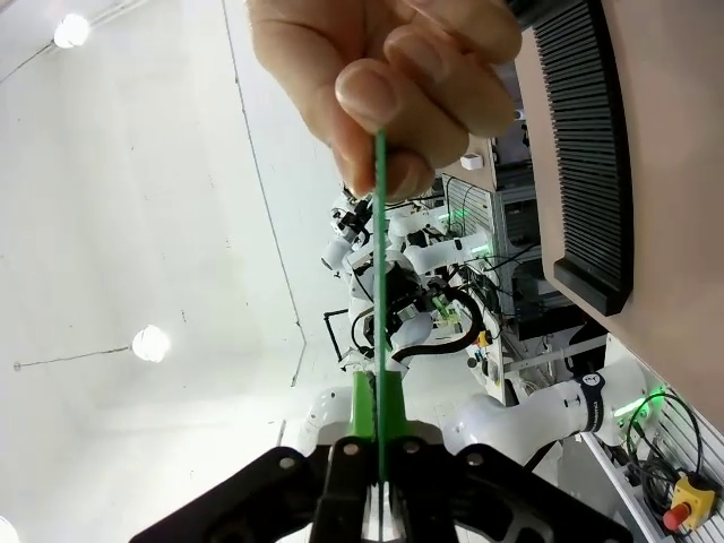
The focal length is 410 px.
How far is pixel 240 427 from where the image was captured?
13.484ft

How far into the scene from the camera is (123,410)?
4535mm

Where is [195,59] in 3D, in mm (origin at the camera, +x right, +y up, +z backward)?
(-2091, 2741, -4250)

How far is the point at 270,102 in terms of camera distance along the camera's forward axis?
4.53 m

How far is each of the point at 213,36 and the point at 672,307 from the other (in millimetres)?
5336

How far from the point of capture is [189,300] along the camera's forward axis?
522.7 cm

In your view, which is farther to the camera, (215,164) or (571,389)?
(215,164)

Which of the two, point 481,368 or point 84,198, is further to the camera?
point 84,198

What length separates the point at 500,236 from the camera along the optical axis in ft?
5.54

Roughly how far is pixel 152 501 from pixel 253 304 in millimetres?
2928

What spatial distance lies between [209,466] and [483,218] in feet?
11.19

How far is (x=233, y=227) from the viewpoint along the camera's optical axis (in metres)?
5.00

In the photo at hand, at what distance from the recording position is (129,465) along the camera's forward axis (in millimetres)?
3566

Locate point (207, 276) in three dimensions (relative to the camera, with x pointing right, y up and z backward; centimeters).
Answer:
(-207.2, 5.2, -515.8)

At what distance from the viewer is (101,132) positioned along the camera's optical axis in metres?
4.36

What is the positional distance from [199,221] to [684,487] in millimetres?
5295

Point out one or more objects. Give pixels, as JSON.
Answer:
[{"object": "PCB", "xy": [379, 283]}]

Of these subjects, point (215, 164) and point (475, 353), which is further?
point (215, 164)
